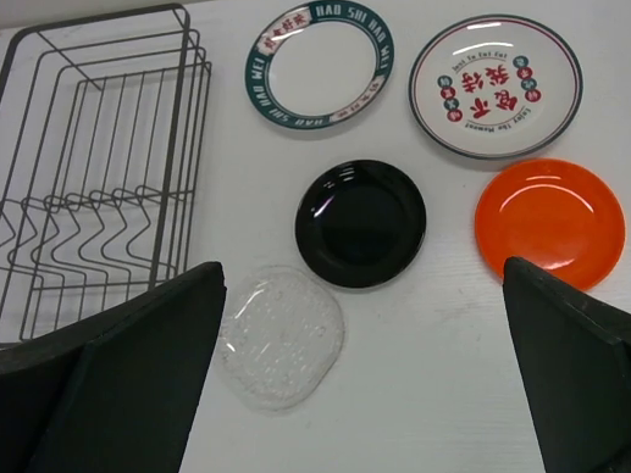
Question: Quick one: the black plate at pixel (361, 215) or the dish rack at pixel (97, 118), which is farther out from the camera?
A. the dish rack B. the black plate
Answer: A

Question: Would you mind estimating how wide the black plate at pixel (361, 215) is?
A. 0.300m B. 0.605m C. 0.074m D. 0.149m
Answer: D

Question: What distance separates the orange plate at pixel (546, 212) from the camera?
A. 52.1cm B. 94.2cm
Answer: A

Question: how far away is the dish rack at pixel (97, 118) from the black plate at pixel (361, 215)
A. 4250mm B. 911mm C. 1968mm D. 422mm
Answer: D

